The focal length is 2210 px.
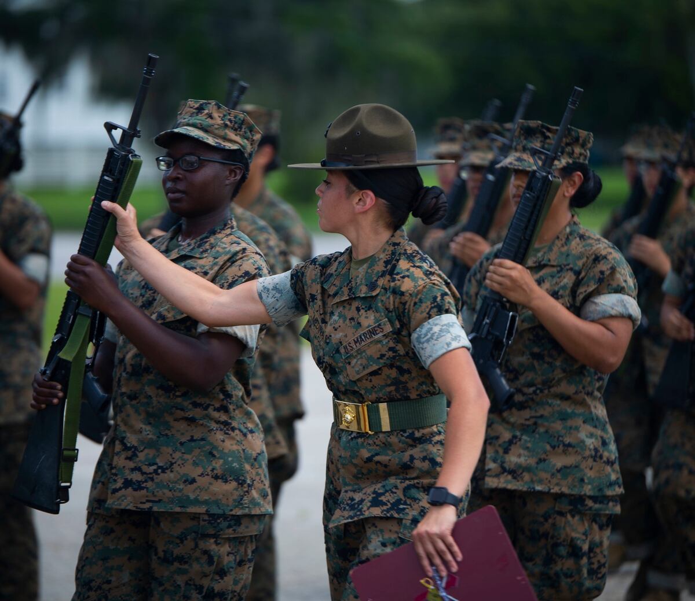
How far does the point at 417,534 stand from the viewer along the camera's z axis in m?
5.80

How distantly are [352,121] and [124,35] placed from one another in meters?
54.1

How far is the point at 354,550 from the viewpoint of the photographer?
690 cm

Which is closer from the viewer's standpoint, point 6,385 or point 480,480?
point 480,480

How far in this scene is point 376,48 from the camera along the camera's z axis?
6781 cm

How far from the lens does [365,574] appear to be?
5898 millimetres

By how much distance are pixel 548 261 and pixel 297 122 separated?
54.7 m

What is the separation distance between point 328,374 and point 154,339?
57 cm

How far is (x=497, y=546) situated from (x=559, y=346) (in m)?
2.92

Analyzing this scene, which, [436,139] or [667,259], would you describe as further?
[436,139]

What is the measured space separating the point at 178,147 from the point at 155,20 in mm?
52895

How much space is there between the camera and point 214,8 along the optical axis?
2420 inches

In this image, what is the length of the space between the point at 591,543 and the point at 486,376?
2.51 ft

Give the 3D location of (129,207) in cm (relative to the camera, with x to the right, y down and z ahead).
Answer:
(-72, -31, 736)

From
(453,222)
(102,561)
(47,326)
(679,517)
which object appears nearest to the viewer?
(102,561)

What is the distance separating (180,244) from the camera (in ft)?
25.9

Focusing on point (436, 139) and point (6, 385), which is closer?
point (6, 385)

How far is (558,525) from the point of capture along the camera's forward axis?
8.47 meters

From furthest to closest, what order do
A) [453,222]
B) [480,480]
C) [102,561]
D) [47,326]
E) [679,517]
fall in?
[47,326] > [453,222] > [679,517] > [480,480] > [102,561]

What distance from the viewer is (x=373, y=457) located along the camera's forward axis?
673 cm

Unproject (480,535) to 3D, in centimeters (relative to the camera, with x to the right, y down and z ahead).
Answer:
(34, 61, 572)

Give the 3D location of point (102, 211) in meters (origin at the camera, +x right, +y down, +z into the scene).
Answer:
(-0.80, -0.29, 7.27)

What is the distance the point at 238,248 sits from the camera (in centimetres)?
766
